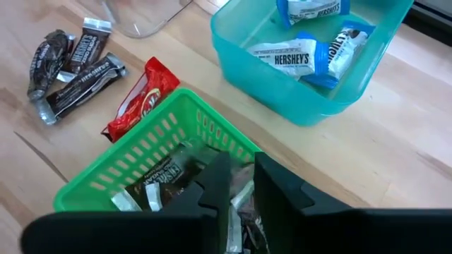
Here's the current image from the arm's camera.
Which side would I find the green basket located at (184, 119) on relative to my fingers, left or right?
Left.
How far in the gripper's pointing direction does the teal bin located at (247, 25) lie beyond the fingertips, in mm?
166 millimeters.
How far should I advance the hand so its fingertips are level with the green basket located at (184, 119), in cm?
8.2 centimeters.
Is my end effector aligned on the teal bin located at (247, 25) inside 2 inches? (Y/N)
N.
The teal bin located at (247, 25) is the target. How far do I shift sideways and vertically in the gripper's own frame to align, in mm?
Right 12 millimeters, up 69 millimeters.
